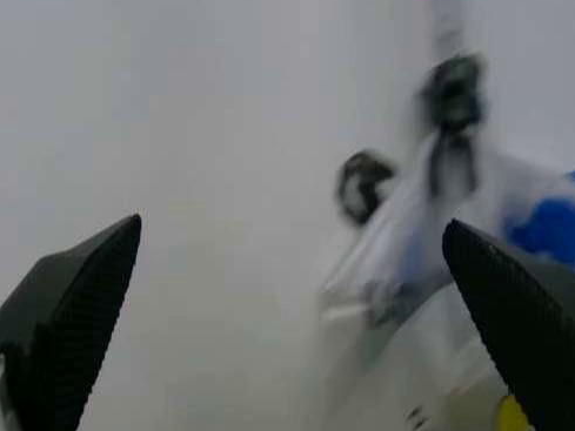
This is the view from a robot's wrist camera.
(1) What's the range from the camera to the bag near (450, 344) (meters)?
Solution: 0.339
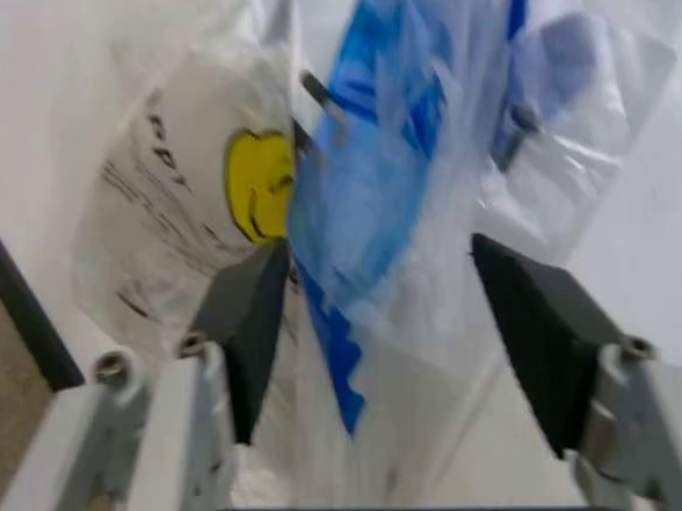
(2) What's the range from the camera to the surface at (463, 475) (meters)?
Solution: 0.238
